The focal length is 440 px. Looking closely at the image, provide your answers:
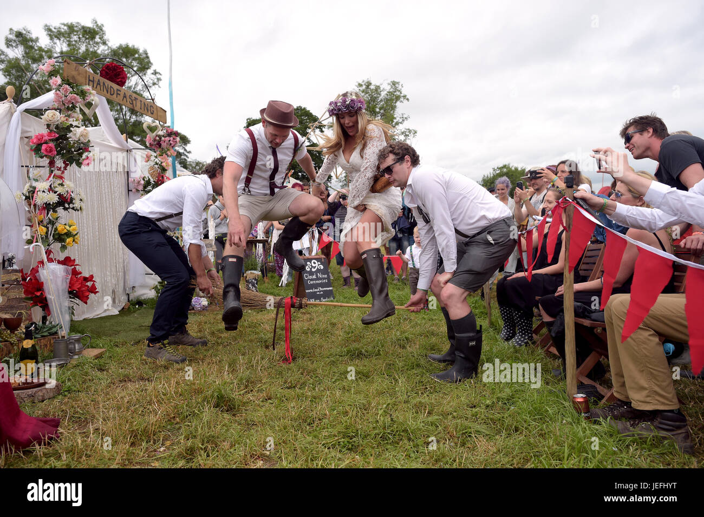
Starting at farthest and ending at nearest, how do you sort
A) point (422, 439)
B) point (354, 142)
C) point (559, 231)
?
point (559, 231) > point (354, 142) > point (422, 439)

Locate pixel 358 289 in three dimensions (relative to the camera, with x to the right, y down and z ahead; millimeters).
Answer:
(69, 319, 4504)

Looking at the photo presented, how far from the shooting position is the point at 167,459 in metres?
2.33

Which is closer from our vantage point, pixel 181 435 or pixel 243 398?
pixel 181 435

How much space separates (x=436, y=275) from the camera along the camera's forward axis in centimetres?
391

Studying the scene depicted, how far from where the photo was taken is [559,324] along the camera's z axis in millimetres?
3139

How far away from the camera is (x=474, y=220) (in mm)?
3572

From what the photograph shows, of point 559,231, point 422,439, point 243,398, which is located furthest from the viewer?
point 559,231

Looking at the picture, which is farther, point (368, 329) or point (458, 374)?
point (368, 329)

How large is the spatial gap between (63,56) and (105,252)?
316 centimetres

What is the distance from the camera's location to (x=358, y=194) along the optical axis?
3912mm

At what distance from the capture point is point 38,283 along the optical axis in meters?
4.70

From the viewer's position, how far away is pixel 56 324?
15.2ft

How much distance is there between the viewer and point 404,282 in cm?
945

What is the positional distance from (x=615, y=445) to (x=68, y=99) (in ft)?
19.7

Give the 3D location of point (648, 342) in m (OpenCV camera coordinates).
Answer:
(1.53, 0.44, 2.29)

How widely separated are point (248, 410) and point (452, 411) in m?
1.34

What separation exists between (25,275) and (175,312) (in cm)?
189

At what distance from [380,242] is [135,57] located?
99.2 feet

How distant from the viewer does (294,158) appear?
14.2 feet

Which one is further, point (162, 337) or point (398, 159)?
point (162, 337)

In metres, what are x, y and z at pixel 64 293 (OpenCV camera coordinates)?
(-3.21, 0.39, 4.95)

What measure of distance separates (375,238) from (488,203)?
100 centimetres
